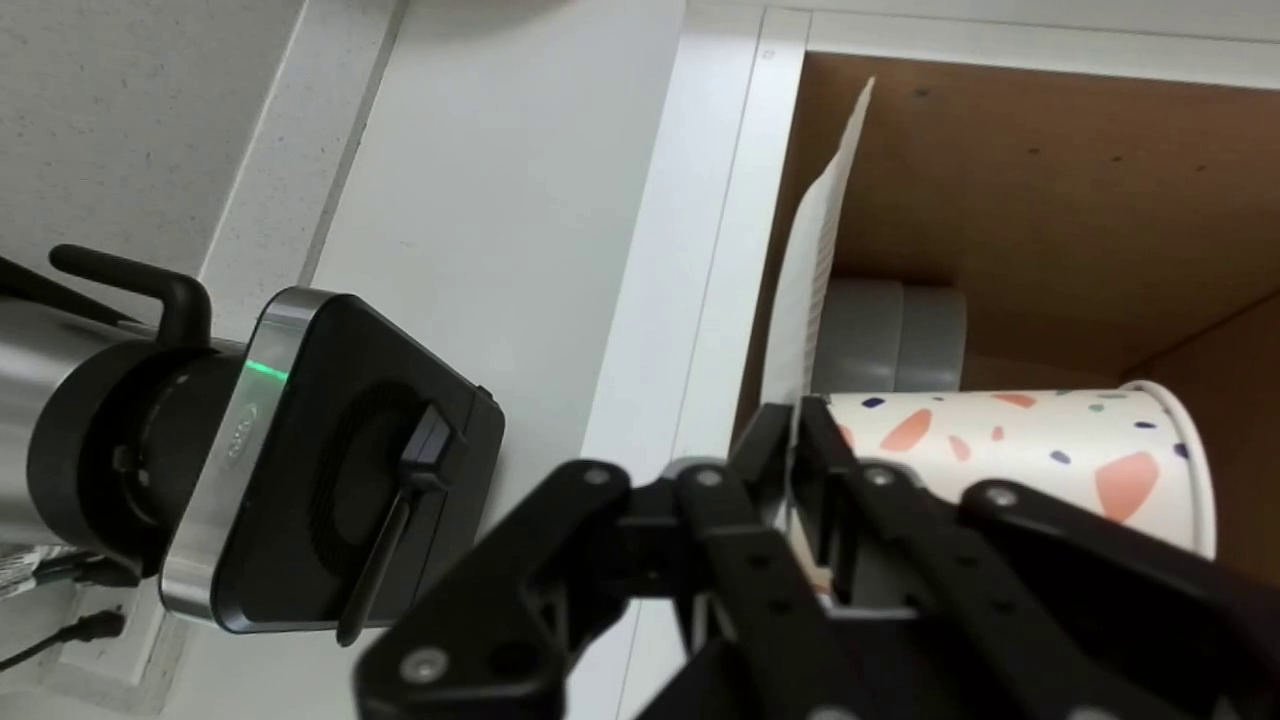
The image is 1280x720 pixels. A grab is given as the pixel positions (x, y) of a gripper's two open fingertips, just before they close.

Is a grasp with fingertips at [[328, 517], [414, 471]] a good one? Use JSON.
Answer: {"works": false, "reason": "finger_hits_object"}

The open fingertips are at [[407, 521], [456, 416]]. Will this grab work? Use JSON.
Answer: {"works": true}

